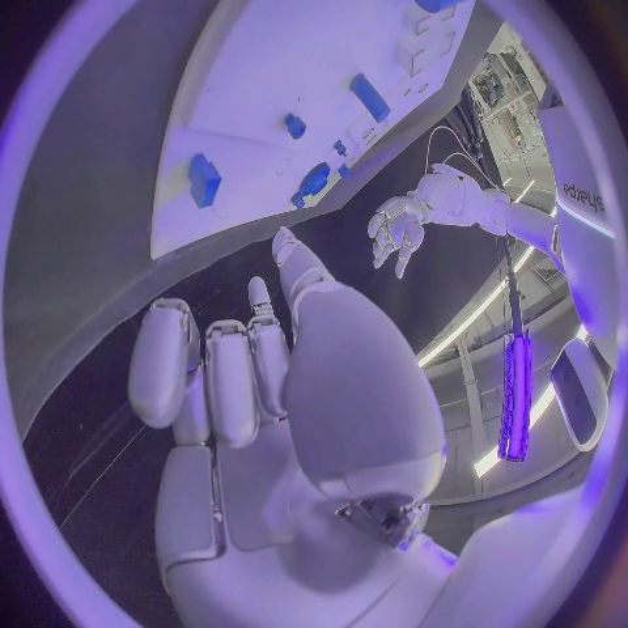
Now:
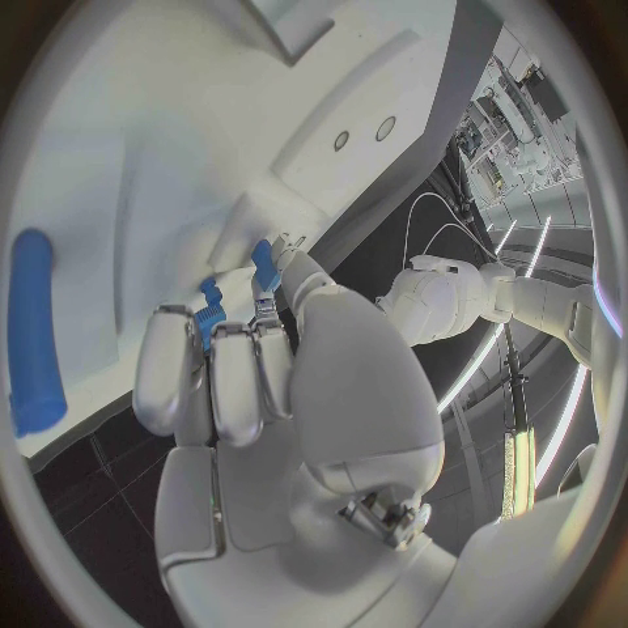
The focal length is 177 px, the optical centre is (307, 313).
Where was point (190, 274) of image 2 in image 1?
[339, 130]
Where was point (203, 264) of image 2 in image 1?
[344, 128]
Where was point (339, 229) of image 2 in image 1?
[383, 141]
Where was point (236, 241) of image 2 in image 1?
[361, 121]
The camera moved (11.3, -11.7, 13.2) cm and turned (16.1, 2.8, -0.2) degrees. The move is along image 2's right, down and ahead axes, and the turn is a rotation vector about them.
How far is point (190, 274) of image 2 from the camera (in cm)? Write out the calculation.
Same point in image 1: (339, 130)
Lens distortion: too large to triangulate
Estimated depth: about 10.3 cm
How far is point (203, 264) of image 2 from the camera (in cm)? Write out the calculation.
Same point in image 1: (344, 128)
Lens distortion: too large to triangulate
Estimated depth: about 10.8 cm
